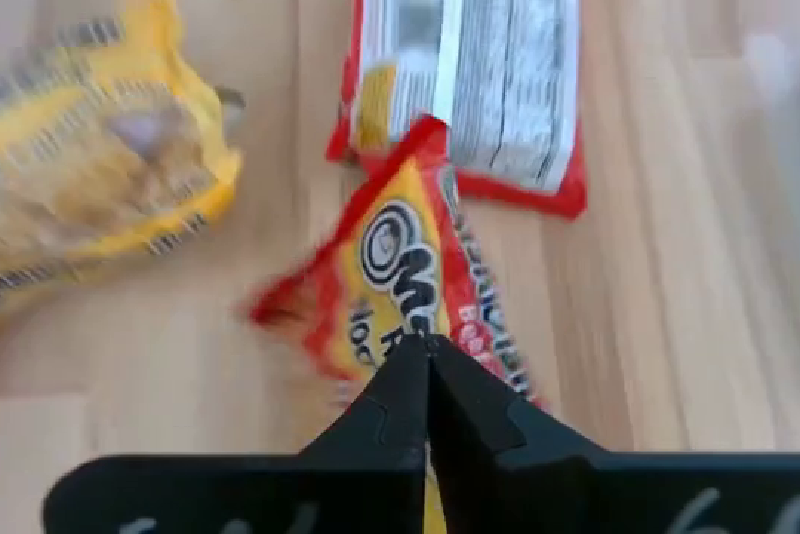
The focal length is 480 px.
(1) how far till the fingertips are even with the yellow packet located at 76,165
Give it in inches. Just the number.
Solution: 3.4
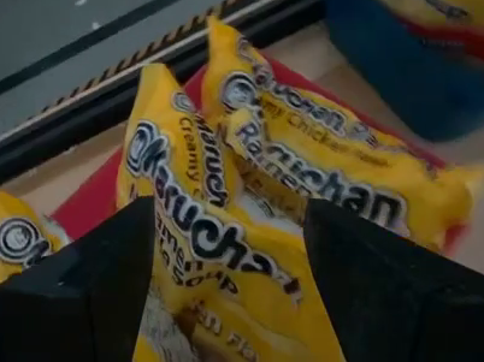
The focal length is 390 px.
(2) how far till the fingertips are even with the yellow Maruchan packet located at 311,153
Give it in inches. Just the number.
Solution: 1.5
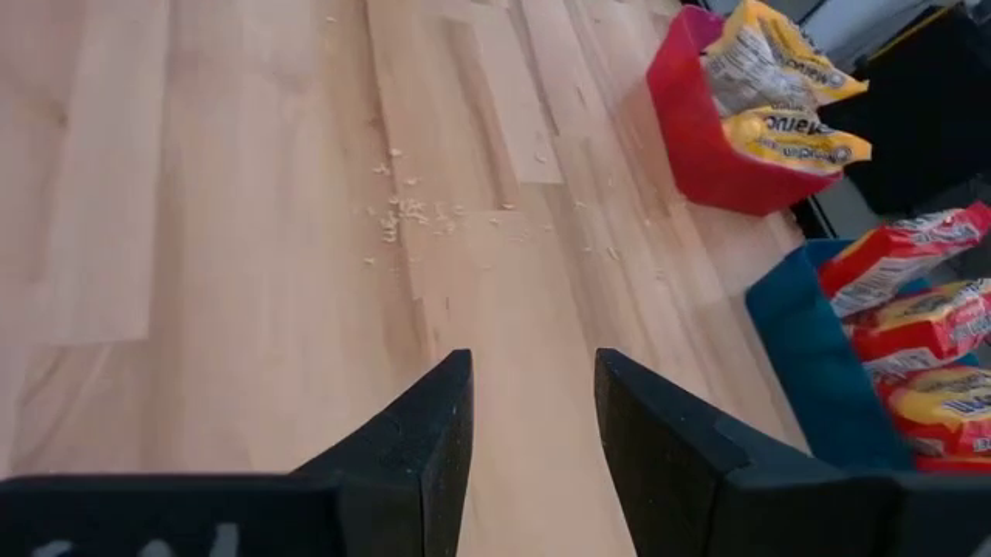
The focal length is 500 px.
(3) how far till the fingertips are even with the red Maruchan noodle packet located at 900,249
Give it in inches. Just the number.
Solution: 7.8
